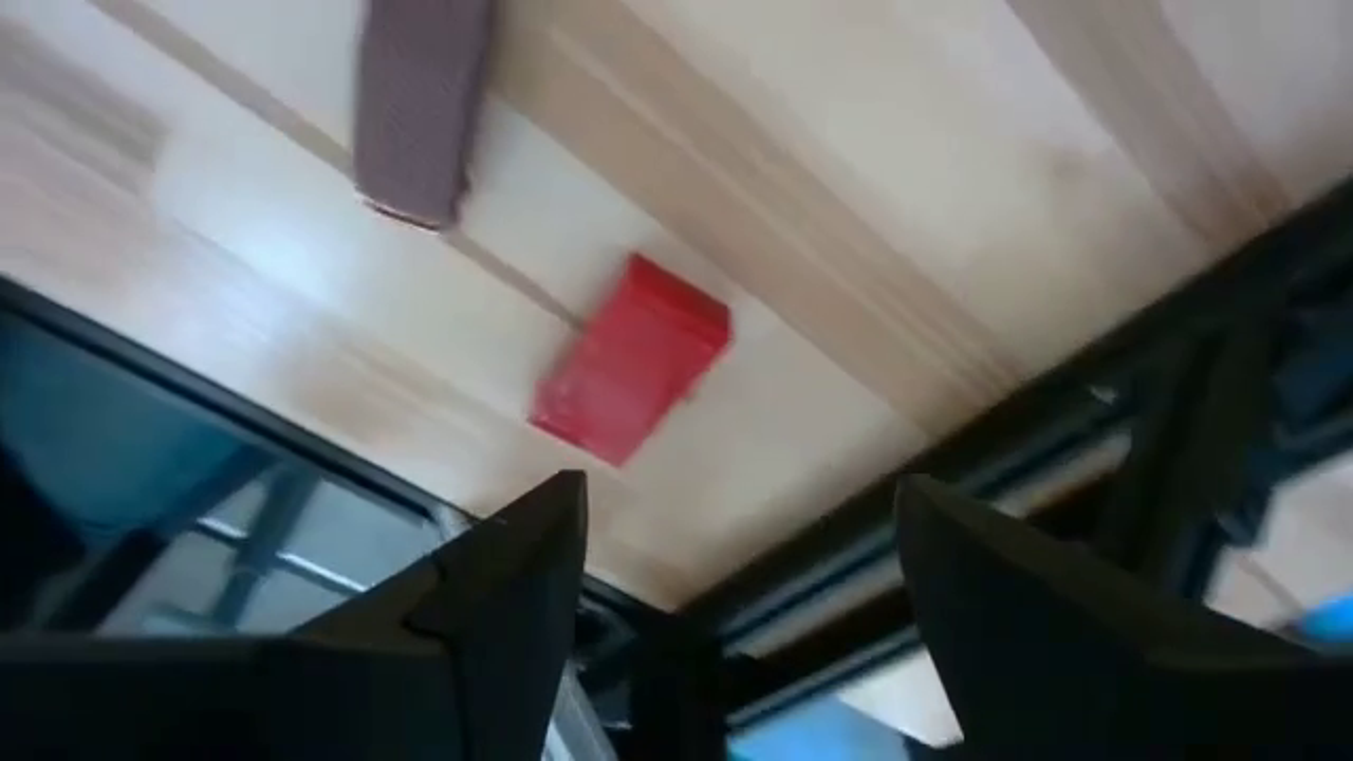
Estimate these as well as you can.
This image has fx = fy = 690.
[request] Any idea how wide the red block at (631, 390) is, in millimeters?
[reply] Close to 36 mm.
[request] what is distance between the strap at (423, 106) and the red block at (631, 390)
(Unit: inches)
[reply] Straight line: 3.6 in.
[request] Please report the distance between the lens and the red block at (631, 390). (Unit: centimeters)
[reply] 20.0 cm, roughly.
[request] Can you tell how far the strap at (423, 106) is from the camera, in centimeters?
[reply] About 14.5 cm from the camera.
